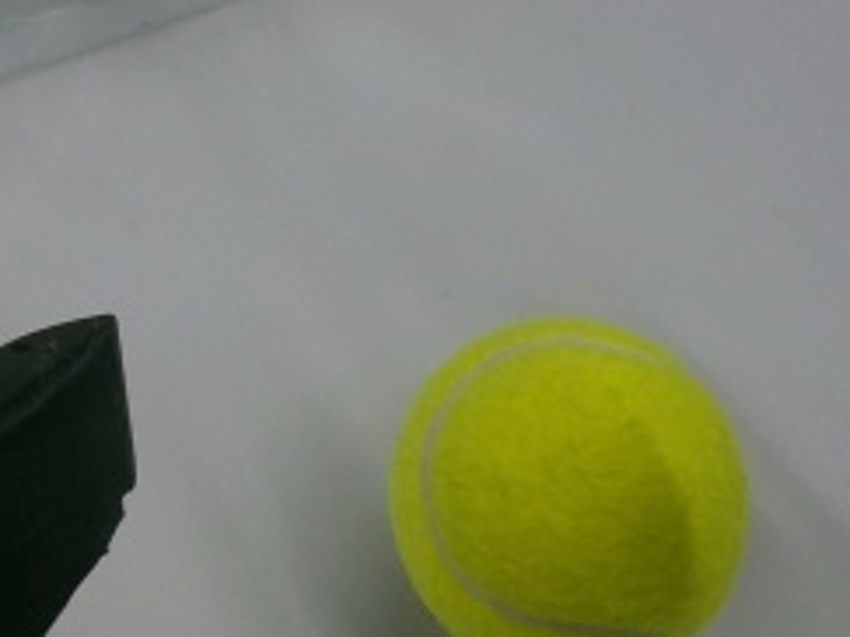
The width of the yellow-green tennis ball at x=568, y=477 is 6 centimetres.
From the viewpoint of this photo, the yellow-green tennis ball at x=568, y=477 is 12 centimetres away.
